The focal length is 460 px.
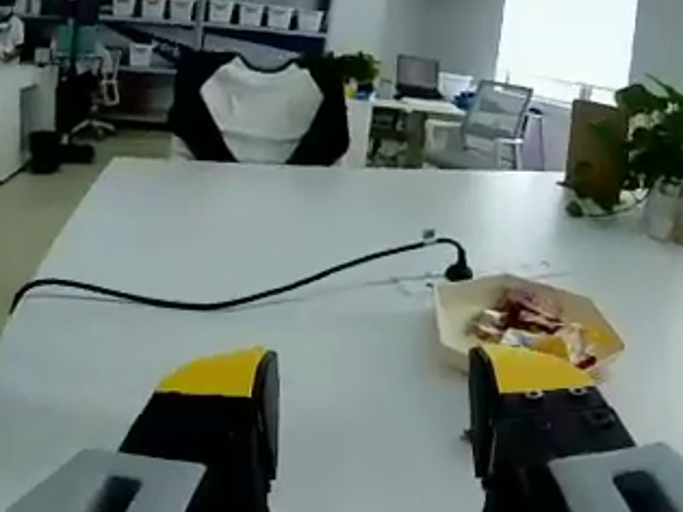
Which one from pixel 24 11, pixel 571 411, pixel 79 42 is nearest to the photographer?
pixel 571 411

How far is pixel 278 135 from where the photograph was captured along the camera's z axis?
1112 mm

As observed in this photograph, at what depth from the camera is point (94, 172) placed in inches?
120.67

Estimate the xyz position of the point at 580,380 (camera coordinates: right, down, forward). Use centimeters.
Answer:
(5.3, 3.1, 9.2)

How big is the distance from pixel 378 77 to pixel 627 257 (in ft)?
8.984

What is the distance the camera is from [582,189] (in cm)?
105.6

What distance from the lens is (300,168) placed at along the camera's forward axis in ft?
3.450

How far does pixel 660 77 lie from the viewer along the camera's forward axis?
213.5 cm

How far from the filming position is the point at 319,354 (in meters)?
0.427

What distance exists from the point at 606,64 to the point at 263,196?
294.8 cm

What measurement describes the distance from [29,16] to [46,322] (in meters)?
4.783

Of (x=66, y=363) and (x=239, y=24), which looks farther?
(x=239, y=24)

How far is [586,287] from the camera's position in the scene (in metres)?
0.593

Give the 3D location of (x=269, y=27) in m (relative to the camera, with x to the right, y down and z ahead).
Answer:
(-0.792, -2.352, 4.304)

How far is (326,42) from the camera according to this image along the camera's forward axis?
451.2 centimetres

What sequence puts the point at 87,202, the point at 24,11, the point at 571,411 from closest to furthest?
the point at 571,411 → the point at 87,202 → the point at 24,11

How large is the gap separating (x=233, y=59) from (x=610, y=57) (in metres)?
2.781

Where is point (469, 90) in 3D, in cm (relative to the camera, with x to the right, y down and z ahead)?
(99.0, -125.8, 324.8)

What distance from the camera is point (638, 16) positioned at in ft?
7.172

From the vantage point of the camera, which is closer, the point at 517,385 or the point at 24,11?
the point at 517,385

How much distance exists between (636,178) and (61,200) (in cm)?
294.5

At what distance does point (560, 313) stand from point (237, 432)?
503mm

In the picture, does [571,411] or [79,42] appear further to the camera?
[79,42]
